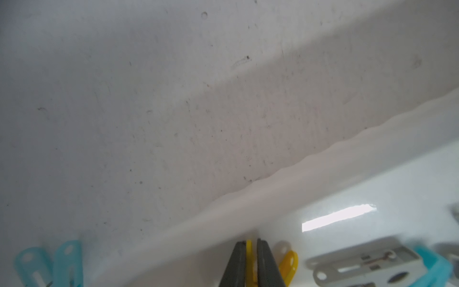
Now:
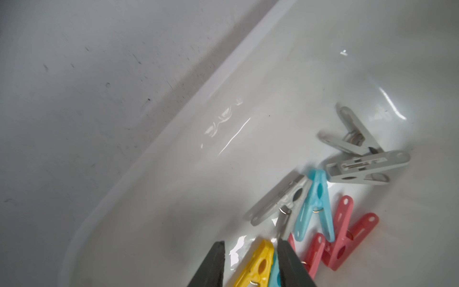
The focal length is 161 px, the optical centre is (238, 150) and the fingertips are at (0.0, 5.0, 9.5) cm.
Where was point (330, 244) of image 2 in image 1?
out of view
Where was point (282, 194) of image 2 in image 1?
[372, 263]
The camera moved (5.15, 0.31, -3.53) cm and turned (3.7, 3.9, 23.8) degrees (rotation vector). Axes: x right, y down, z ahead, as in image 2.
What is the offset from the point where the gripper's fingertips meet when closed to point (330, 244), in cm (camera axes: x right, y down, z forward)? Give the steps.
Match in image 1: out of view, so can't triangulate
Depth by eye ~ 13.6 cm
Right of the camera ~ 7.7 cm
Down from the camera ~ 7.4 cm
Offset = (right, down, depth) - fingertips = (7.7, 7.4, 13.6) - (0.0, 5.0, 9.5) = (7.7, 2.4, 4.1) cm
Would the fingertips close on that exact spot? no
